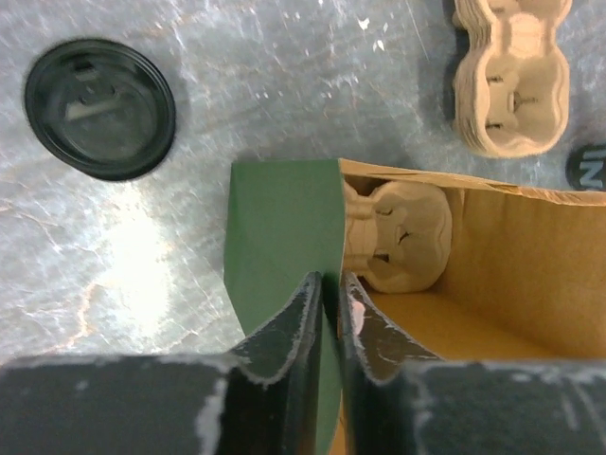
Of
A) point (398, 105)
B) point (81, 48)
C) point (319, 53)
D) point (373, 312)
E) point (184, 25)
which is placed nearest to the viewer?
point (373, 312)

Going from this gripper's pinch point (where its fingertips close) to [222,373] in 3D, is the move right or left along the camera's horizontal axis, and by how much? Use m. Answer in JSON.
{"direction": "left", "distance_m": 0.016}

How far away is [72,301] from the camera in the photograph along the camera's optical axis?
37.1 centimetres

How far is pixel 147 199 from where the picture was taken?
1.219 ft

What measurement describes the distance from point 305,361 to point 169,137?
0.284 m

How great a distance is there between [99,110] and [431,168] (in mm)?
311

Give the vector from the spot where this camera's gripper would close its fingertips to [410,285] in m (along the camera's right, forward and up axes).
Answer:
(0.095, 0.242, -0.038)

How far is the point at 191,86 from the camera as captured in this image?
364 millimetres

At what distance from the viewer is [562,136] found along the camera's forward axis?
466 millimetres

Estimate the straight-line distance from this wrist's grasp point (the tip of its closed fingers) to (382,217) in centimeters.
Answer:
24.5

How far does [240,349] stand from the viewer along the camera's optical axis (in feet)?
0.268

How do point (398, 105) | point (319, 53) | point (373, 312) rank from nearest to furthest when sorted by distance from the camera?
point (373, 312) < point (319, 53) < point (398, 105)

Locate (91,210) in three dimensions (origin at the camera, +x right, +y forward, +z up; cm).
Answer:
(-17.9, 36.2, 1.4)

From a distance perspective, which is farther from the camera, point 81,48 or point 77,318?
point 77,318

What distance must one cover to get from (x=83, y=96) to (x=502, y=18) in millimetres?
347

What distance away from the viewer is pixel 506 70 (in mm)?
383

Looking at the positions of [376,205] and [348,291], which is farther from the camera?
[376,205]

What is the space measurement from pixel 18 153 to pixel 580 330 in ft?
1.409

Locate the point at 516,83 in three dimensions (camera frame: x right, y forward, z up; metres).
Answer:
(0.217, 0.399, 0.146)

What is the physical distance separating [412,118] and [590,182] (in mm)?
223

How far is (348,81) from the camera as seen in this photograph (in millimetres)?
396

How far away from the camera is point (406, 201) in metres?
0.374

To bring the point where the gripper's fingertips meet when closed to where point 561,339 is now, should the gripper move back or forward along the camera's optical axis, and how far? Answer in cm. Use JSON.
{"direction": "forward", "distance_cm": 10.1}

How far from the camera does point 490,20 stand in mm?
338

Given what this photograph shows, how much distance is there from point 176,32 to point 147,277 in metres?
0.215

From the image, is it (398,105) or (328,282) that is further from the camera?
(398,105)

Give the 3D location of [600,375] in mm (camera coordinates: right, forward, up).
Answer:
(24, 31, -12)
